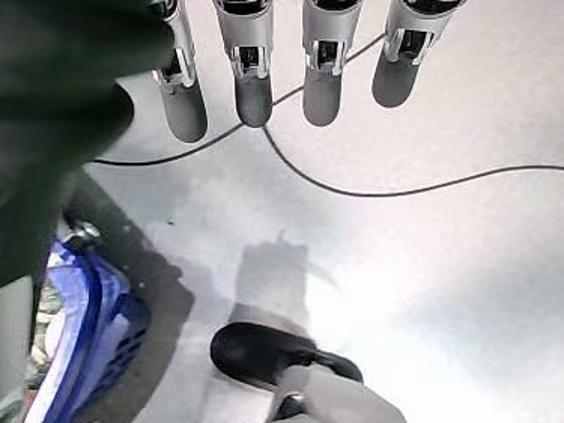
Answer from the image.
For this image, is the camera closer to pixel (78, 121) or not, when compared with pixel (509, 133)? Reply YES or NO.
=> YES.
How far does pixel (9, 363) lie from the point of view of this shot?
=> 77 millimeters.
Roughly how far is pixel (44, 395) from pixel (325, 226) in the actual scene?
=> 435 millimeters.
From where this photo was taken, how far away is pixel (44, 395)?
=> 265 millimeters.
